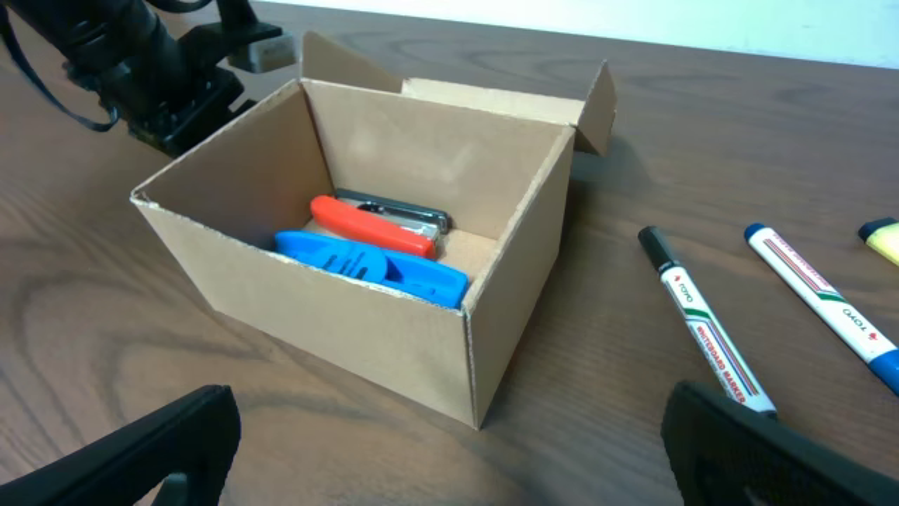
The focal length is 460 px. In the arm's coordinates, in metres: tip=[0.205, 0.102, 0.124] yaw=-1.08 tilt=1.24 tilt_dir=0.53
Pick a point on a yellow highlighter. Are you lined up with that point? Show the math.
Yellow highlighter: at (878, 232)
Going straight down, the gripper lands: below the image
Offset right in the image: about 0.257 m
Offset up in the image: about 0.170 m
Image right, in the arm's axes = (cos(yaw), sin(yaw)) = (cos(-1.08), sin(-1.08)) = (0.471, -0.882)
Image up, in the arm's axes = (-sin(yaw), cos(yaw)) = (0.882, 0.471)
Move = offset right * image right + offset up * image up = 0.257 * (0.471, -0.882) + 0.170 * (0.882, 0.471) = (0.271, -0.147) m
Goal = tip + move = (0.205, 0.102) + (0.271, -0.147) = (0.476, -0.045) m
Length of the move = sqrt(0.271^2 + (-0.147)^2) = 0.308 m
Lined up (within 0.02 m)? 0.308 >= 0.02, so no
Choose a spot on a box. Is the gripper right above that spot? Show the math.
Box: at (457, 148)
Going straight down, the gripper lands: below the image
Offset right in the image: about 0.000 m
Offset up in the image: about 0.202 m
Image right, in the arm's axes = (cos(yaw), sin(yaw)) = (cos(-1.08), sin(-1.08)) = (0.471, -0.882)
Image up, in the arm's axes = (-sin(yaw), cos(yaw)) = (0.882, 0.471)
Move = offset right * image right + offset up * image up = 0.000 * (0.471, -0.882) + 0.202 * (0.882, 0.471) = (0.178, 0.095) m
Goal = tip + move = (0.205, 0.102) + (0.178, 0.095) = (0.383, 0.197) m
Length of the move = sqrt(0.178^2 + 0.095^2) = 0.202 m
Lined up (within 0.02 m)? 0.202 >= 0.02, so no
